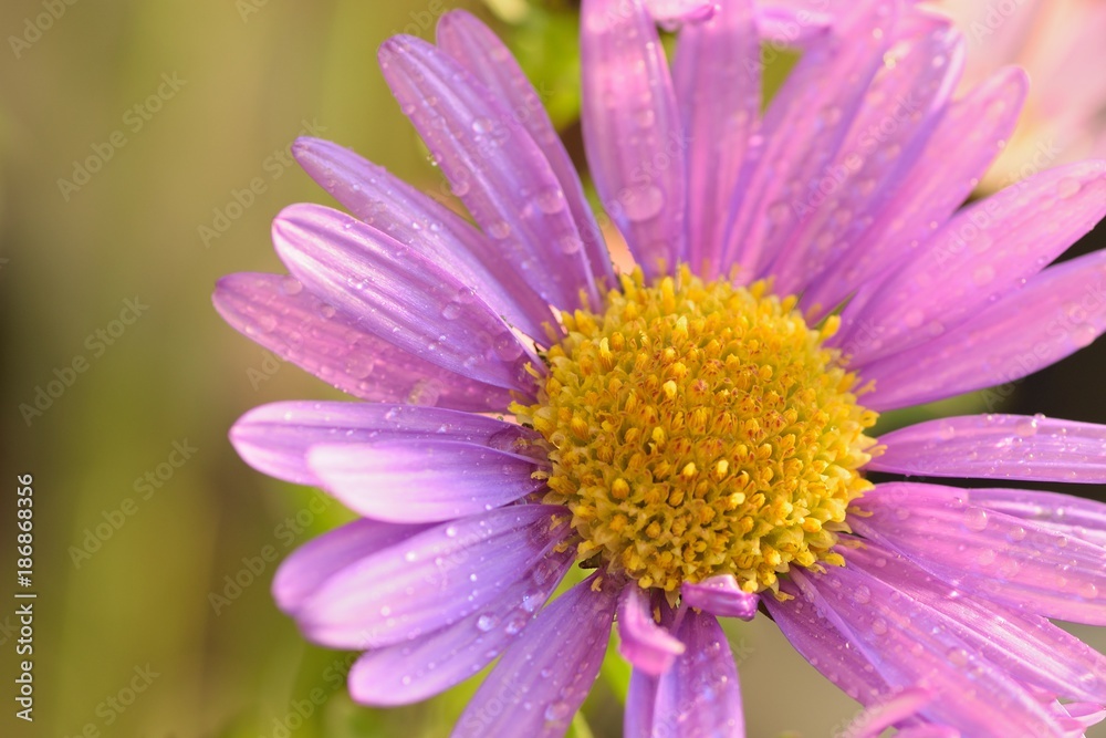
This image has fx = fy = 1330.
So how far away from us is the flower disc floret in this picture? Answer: It's about 6.0 cm away.
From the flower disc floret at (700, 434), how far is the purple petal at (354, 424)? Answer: That's roughly 1.6 cm.
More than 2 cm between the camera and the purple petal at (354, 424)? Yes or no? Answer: yes
